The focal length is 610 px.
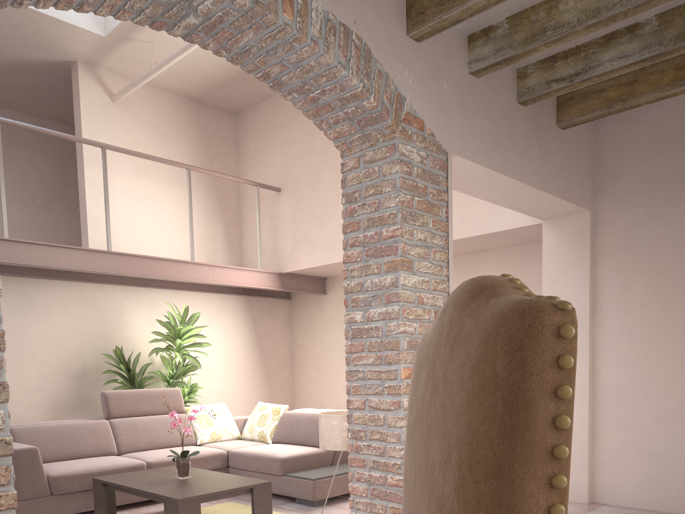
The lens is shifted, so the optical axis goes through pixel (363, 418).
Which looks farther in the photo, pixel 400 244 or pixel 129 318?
pixel 129 318

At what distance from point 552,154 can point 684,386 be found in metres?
1.85

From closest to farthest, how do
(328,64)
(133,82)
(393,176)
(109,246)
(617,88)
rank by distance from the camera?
(328,64), (393,176), (617,88), (109,246), (133,82)

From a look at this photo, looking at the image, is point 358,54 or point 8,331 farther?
point 8,331

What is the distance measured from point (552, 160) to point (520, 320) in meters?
3.95

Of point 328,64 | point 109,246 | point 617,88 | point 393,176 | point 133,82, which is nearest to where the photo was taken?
point 328,64

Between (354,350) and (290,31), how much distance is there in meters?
1.45

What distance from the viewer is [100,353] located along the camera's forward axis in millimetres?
6321

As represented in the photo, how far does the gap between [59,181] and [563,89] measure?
6570mm

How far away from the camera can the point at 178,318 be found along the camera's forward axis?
20.7 ft

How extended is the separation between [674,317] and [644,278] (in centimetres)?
36

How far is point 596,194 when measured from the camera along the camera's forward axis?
459 centimetres

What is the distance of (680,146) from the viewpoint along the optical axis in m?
4.18

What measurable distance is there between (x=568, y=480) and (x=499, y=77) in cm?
360

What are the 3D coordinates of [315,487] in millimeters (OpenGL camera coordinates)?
(-379, -544, -4822)

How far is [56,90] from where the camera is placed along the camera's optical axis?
676cm

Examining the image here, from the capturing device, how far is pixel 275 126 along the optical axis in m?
7.04

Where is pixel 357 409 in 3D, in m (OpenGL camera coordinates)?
(-0.03, 0.05, -3.26)

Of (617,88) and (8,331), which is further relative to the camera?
(8,331)

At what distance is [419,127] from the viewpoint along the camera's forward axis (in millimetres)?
3044

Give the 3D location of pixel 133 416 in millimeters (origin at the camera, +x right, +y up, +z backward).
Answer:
(-2133, 23, -5633)

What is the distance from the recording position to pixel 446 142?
321cm

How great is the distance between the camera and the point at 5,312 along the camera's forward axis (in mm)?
5661
